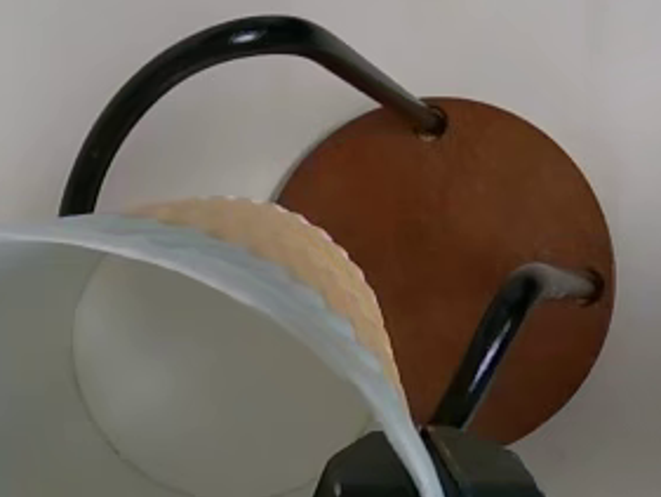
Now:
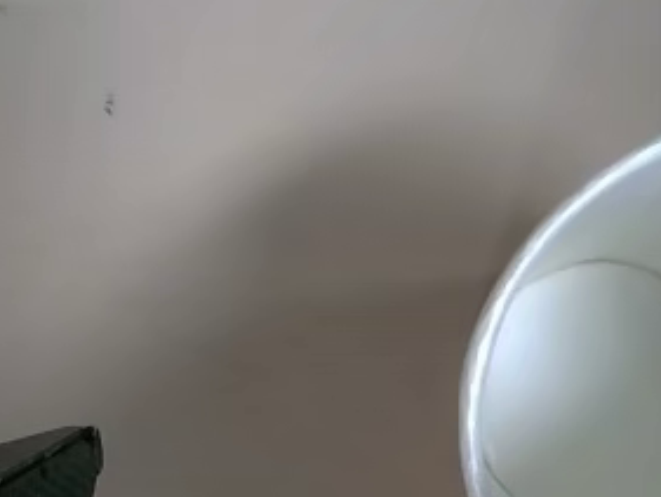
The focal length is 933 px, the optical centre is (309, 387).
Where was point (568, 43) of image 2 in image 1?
out of view
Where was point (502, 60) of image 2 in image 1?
out of view
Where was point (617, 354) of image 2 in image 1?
out of view
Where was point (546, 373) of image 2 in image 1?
out of view
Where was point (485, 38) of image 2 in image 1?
out of view
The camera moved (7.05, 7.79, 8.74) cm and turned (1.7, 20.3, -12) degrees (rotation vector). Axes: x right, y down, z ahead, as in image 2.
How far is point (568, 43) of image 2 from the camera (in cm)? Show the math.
In image 1: out of view, so can't triangulate
Estimated depth ≈ 19.0 cm
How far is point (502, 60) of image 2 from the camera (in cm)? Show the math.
In image 1: out of view, so can't triangulate
Estimated depth ≈ 19.0 cm
